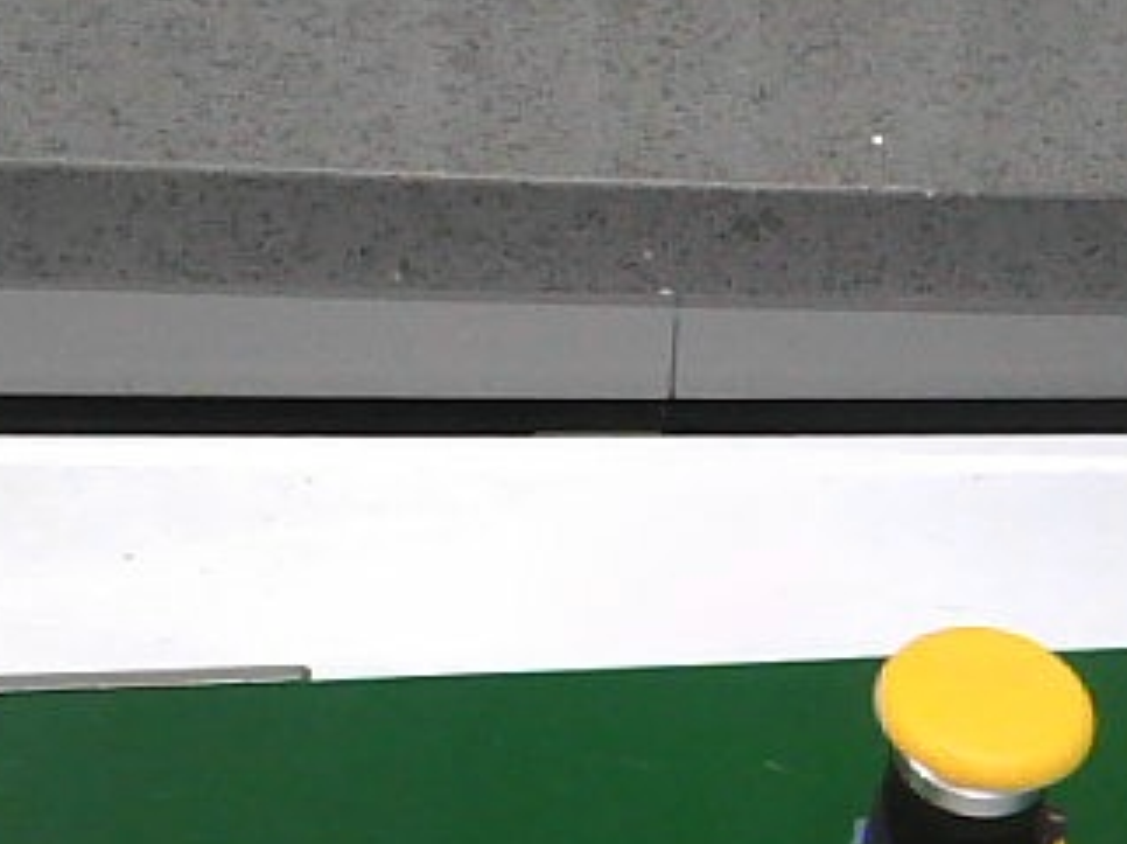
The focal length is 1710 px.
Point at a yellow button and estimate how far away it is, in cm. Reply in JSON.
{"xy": [985, 709], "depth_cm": 29.6}
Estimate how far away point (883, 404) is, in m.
0.599
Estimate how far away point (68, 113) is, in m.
0.512
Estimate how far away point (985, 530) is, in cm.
55.7
